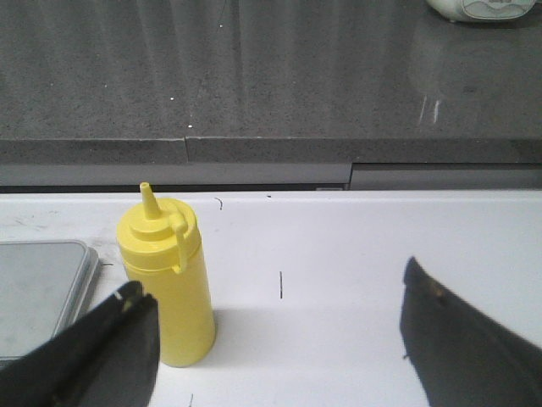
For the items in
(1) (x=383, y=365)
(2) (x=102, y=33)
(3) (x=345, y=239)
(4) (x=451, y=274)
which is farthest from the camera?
(2) (x=102, y=33)

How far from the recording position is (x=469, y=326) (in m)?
0.083

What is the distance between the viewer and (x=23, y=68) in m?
0.695

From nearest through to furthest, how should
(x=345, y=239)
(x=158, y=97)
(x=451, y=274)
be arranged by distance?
(x=451, y=274), (x=345, y=239), (x=158, y=97)

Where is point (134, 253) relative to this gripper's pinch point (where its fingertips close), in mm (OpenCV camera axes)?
(-98, 11, 180)

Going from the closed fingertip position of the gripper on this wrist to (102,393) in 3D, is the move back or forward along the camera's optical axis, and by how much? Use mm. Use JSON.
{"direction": "back", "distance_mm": 32}

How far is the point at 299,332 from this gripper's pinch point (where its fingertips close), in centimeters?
32.8

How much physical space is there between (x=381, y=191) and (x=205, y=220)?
25.1cm

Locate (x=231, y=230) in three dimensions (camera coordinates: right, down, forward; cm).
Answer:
(-4.8, 4.7, 53.7)

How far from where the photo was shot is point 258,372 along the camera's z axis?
392mm

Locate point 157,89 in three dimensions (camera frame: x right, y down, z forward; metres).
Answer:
(-0.168, -0.158, 0.635)

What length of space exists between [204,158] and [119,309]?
0.464 metres

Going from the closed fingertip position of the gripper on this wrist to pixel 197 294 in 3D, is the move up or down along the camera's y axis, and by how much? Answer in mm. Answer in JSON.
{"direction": "down", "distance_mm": 52}

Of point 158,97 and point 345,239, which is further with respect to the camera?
point 158,97

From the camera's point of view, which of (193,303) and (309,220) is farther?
(309,220)

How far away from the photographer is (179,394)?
37.7cm

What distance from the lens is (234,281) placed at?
1.556ft

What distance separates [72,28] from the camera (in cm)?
84.4

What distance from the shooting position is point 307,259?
499mm

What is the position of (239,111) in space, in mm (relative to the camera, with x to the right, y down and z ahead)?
(-41, -115, 583)

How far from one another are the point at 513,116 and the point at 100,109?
1.863 ft

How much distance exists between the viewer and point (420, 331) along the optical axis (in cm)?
10.2

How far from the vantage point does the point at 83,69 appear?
0.691 meters

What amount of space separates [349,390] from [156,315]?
318 millimetres

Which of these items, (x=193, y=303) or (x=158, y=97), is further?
(x=158, y=97)

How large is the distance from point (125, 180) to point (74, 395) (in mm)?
540

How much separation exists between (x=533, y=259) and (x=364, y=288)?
0.212 meters
